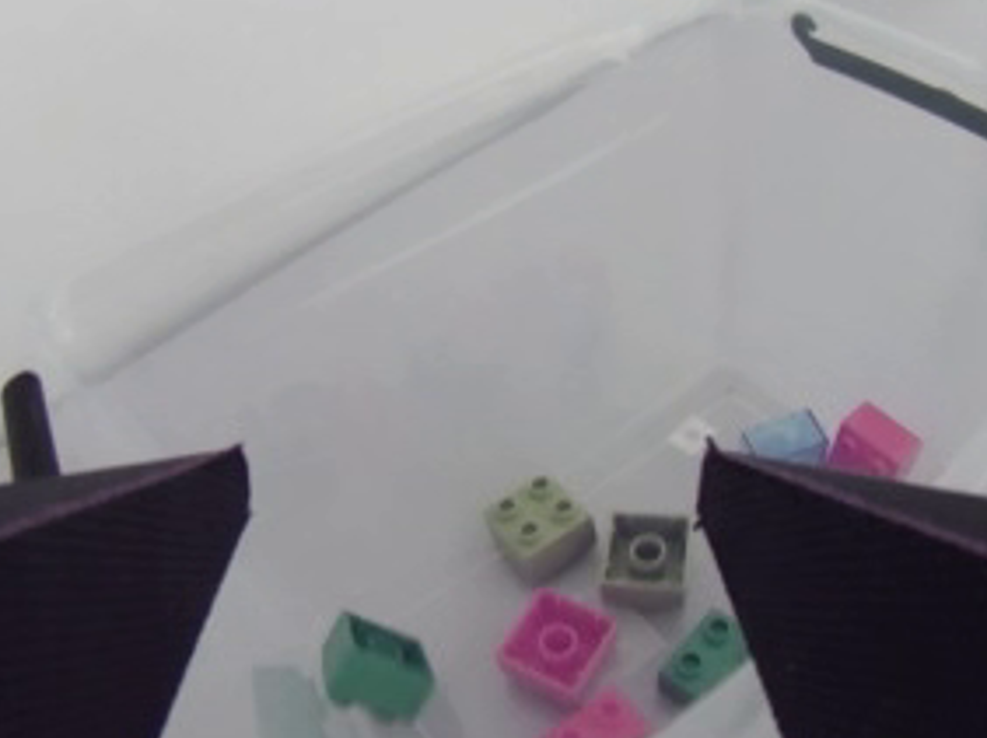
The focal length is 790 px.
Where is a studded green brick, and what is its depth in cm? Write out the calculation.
Location: (540, 519)
Opposite edges: (502, 555), (575, 501)
Apparent size = √((575 - 502)² + (555 - 501)²) = 91 px
Actual size ≈ 3.5 cm
Depth = focal length × actual size / apparent size = 790 × 3.5 / 91 = 30.4 cm
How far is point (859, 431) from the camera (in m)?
0.280
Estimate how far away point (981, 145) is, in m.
0.219
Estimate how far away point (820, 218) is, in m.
0.279
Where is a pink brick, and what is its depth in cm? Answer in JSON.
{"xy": [600, 729], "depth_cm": 22.2}
